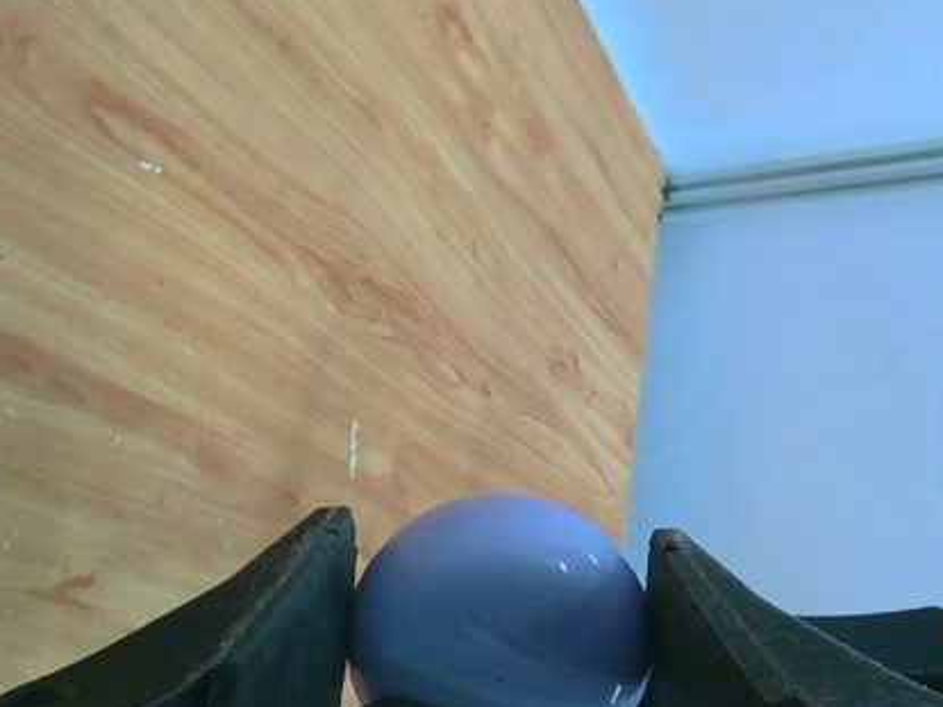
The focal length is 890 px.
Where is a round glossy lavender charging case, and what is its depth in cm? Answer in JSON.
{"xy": [503, 614], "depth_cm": 13.3}
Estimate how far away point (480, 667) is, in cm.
13.3
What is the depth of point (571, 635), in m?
0.133
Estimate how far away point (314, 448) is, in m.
0.396
